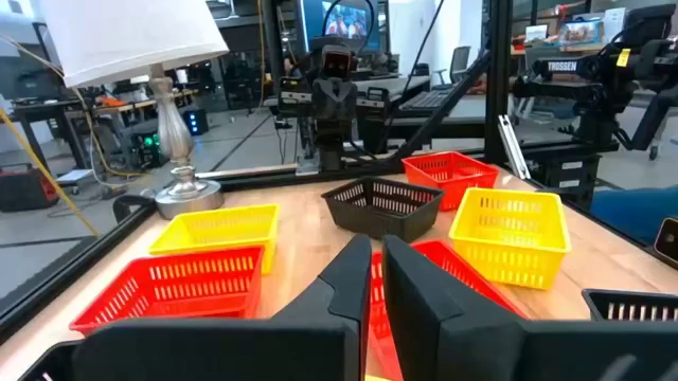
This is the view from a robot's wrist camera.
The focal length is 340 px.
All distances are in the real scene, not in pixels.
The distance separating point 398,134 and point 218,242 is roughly 0.674 meters.
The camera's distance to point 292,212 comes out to 0.612 meters.
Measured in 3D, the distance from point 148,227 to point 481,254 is 0.551 meters.
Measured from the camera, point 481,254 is 0.357 meters away.
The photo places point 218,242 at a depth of 0.503 meters.
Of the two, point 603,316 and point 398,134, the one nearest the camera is point 603,316.
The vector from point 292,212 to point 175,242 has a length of 0.207 meters.
